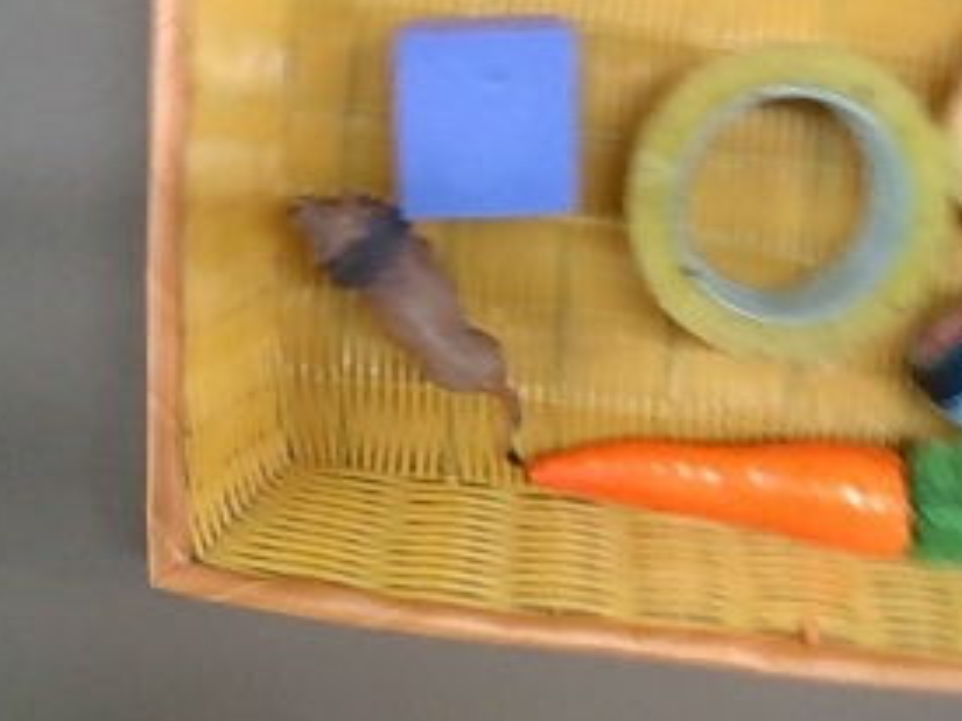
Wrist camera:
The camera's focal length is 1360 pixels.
### Quick check: width of the tape?
Approximately 11.2 centimetres.

### What depth does the camera see the tape at?
It's about 49.5 centimetres away.

